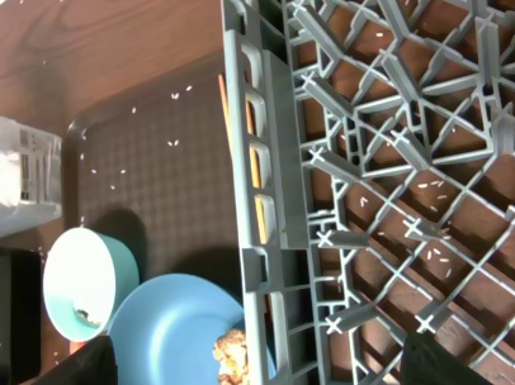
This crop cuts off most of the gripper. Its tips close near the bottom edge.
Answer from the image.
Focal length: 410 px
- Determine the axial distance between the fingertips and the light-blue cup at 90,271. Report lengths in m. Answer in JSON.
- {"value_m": 0.329}
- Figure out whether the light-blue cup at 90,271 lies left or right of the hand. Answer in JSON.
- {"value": "left"}
